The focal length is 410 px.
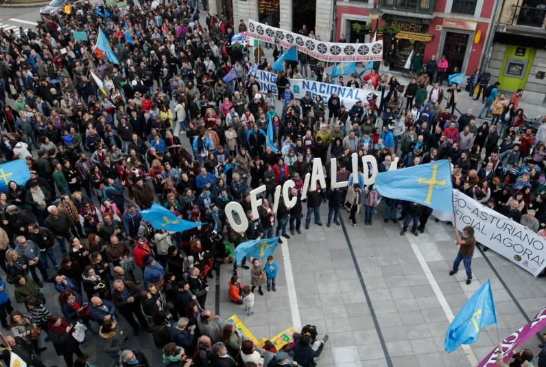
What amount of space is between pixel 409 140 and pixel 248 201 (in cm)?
666

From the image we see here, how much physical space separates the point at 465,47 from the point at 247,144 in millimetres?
15778

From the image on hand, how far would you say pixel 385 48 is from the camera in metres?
24.4

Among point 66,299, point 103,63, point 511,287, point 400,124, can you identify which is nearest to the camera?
point 66,299

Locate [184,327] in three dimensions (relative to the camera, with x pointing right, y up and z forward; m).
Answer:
(-1.65, -2.71, 7.88)

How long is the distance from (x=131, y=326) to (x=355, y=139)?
29.4 ft

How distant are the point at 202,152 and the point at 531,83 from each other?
1889 cm

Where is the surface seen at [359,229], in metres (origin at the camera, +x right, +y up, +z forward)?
(2.72, -1.42, 12.64)

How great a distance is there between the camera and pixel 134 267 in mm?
11083

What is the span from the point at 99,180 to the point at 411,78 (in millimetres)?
13789

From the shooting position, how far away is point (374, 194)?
39.6 ft

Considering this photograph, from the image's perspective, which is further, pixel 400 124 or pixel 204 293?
pixel 400 124

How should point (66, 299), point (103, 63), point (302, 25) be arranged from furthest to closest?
point (302, 25)
point (103, 63)
point (66, 299)

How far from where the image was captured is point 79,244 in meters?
9.68

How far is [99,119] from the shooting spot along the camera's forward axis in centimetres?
1443

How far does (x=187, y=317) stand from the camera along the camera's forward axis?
8214 millimetres

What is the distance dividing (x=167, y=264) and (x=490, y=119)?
16.1 m

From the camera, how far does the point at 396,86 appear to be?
17907 mm

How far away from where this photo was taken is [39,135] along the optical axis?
50.3ft

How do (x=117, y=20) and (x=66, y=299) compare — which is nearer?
(x=66, y=299)

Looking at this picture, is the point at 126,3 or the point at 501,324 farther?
the point at 126,3

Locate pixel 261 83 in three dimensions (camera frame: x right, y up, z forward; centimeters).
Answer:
(-46, 425, 1741)

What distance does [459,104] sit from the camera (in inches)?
815
